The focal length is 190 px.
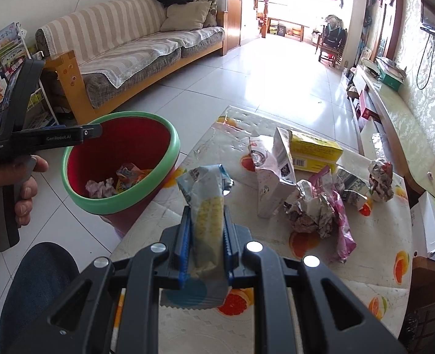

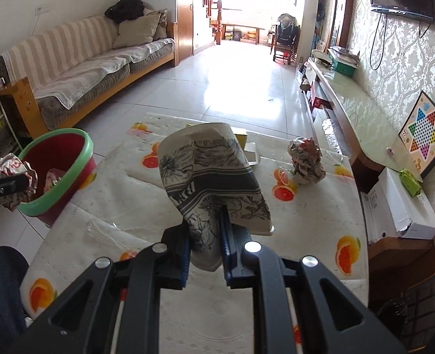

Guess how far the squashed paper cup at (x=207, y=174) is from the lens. 0.105m
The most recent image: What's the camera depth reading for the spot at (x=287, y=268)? 0.070m
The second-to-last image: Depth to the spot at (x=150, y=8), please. 1.228m
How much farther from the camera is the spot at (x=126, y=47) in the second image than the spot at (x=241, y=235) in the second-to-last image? 1.350m
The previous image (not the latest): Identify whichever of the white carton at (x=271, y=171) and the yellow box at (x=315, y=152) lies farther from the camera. the yellow box
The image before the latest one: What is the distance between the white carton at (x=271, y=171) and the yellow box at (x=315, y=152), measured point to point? 0.130m
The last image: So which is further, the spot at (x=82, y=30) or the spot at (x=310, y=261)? the spot at (x=82, y=30)
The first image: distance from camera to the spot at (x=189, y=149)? 0.970m
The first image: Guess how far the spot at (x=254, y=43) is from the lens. 2.527m
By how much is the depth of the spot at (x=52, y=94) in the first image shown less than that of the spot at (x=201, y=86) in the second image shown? 0.635m
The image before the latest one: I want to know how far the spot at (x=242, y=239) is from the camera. 0.092m
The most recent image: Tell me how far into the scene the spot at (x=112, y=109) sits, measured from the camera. 1.298m
